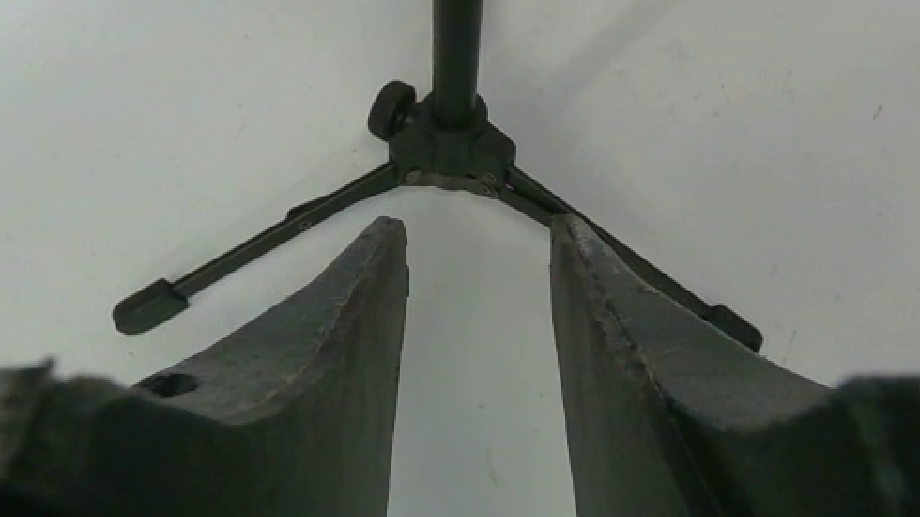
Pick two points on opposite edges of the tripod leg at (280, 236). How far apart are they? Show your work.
Actual size ≈ 10.6 cm
Edges: (117, 324), (397, 174)
Apparent size = √((397 − 117)² + (324 − 174)²) = 318 px
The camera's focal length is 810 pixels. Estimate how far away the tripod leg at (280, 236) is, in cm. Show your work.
Depth = focal length × actual size ÷ apparent size = 810 × 10.6 ÷ 318 = 27.0 cm
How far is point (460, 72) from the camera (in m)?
0.24
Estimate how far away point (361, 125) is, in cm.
32.1
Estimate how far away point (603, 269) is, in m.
0.11
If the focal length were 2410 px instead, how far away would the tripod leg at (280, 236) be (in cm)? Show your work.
Depth = focal length × actual size ÷ apparent size = 2410 × 10.6 ÷ 318 = 80.3 cm
